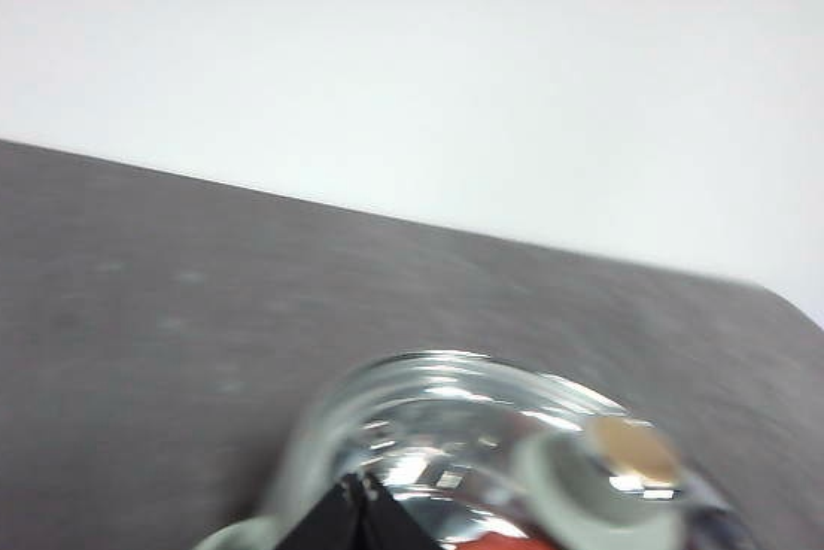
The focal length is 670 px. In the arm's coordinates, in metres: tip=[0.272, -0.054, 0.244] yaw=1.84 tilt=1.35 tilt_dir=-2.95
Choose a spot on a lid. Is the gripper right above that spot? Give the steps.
Lid: at (578, 500)
Going straight down, the gripper lands: below the picture
Gap right in the picture: about 0.105 m
Gap up in the picture: about 0.085 m
Picture right, in the arm's axes = (cos(yaw), sin(yaw)) = (cos(1.84), sin(1.84)) = (-0.266, 0.964)
Picture up, in the arm's axes = (-sin(yaw), cos(yaw)) = (-0.964, -0.266)
Move = gap right * picture right + gap up * picture up = 0.105 * (-0.266, 0.964) + 0.085 * (-0.964, -0.266) = (-0.110, 0.079) m
Goal = tip + move = (0.272, -0.054) + (-0.110, 0.079) = (0.162, 0.025) m
Distance to move = sqrt((-0.110)^2 + 0.079^2) = 0.135 m
Lined up (within 0.02 m)? 0.135 >= 0.02, so no
